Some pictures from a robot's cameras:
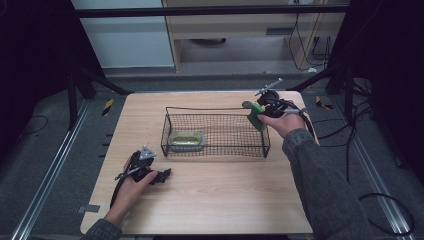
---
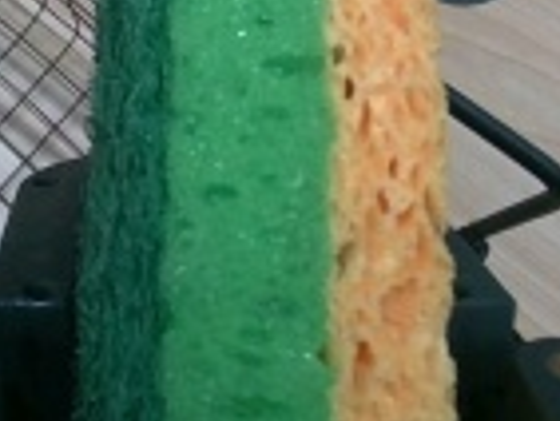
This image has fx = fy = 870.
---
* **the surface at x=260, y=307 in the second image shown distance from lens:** 0.065 meters.
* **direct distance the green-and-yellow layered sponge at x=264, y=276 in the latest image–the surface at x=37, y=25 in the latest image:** 0.208 meters.
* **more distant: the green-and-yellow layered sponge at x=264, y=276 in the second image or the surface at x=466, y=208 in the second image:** The surface at x=466, y=208 in the second image.
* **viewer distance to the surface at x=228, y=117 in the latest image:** 0.067 meters.
